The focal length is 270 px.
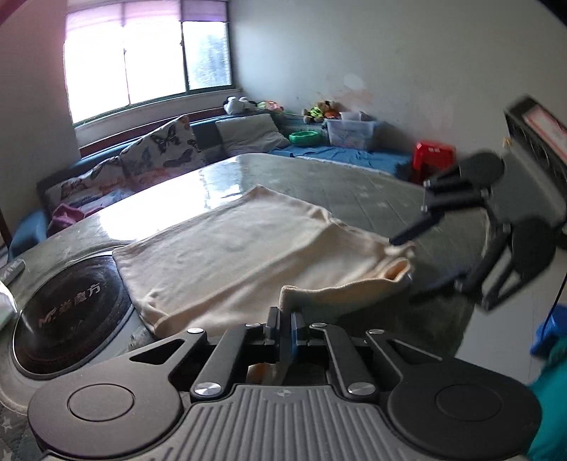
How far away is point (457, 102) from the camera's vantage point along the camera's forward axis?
1403 millimetres

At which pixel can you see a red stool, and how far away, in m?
[432, 156], 1.524 m

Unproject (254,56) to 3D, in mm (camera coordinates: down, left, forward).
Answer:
(-2240, 360, 2437)

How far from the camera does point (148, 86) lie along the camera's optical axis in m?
2.139

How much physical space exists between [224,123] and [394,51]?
1.566m

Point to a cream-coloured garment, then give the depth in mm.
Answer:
[230,255], 310 mm

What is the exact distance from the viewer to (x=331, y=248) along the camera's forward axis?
0.285 meters

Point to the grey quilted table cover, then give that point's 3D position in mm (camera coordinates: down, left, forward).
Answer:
(354, 192), at (-105, -127, 463)

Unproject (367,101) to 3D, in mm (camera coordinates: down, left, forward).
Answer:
(-1270, -705, 1934)

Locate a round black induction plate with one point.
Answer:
[67, 316]

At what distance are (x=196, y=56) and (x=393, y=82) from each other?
224.0 centimetres

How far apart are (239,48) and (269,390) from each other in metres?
3.541

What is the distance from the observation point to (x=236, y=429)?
47 mm

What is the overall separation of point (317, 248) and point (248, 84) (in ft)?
10.471

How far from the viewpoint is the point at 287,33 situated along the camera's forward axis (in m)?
2.007

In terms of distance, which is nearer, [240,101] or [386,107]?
[386,107]

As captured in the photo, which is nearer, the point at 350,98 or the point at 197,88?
the point at 350,98

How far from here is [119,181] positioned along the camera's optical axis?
1522mm

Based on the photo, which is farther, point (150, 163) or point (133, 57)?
point (133, 57)

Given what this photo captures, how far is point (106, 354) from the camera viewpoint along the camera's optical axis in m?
0.198

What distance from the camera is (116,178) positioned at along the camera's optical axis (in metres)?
1.498
